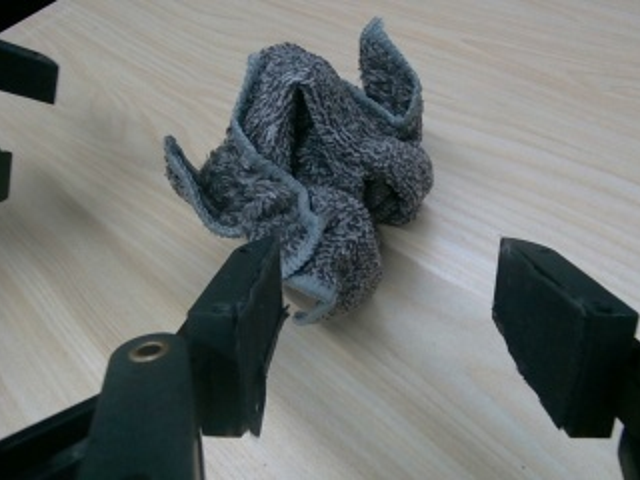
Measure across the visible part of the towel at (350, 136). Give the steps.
Actual span ≈ 10.6 cm
Edges: (245, 237), (415, 75)
Apparent span = √((415 - 245)² + (237 - 75)²) = 235 px
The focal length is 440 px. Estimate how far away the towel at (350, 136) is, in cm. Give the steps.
Distance = focal length × actual span / apparent span = 440 × 10.6 / 235 = 19.8 cm
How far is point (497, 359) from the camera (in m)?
0.176
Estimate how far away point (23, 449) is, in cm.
6.0
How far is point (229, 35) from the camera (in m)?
0.344
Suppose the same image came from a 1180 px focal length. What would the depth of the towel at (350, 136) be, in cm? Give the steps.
Distance = focal length × actual span / apparent span = 1180 × 10.6 / 235 = 53.2 cm
